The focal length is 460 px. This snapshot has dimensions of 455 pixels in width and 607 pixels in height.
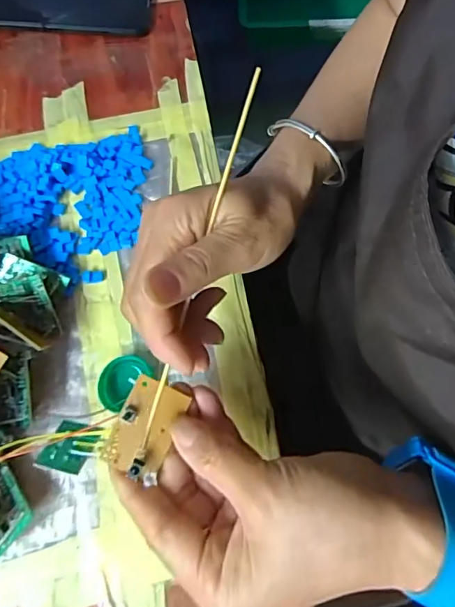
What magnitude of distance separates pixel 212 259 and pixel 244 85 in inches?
36.07

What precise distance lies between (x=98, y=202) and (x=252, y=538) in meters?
0.237

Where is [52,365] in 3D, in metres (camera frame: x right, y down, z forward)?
(-0.113, 0.032, 0.342)

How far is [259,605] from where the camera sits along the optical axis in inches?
9.20

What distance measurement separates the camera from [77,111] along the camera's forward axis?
374mm

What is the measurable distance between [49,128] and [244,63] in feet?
2.324

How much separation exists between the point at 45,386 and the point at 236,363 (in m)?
0.125

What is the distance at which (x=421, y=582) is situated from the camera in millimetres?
230

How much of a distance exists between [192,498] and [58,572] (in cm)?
10.6

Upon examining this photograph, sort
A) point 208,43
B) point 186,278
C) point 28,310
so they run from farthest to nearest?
point 208,43, point 28,310, point 186,278

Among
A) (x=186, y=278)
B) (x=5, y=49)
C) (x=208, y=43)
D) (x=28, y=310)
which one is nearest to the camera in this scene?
(x=186, y=278)

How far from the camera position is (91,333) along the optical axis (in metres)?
0.341

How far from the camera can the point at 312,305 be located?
392mm

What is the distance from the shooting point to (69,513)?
328mm

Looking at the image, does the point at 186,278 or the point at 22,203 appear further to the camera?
the point at 22,203

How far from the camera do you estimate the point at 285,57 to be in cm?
97.5

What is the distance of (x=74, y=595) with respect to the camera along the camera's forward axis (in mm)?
324

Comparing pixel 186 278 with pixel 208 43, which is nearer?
pixel 186 278

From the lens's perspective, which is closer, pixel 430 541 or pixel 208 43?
pixel 430 541

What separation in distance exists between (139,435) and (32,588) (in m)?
0.122

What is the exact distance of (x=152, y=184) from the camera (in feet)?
1.167

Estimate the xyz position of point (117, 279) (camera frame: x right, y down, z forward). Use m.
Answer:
(-0.078, -0.024, 0.349)

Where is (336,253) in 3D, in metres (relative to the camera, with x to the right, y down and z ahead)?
(0.085, -0.042, 0.355)
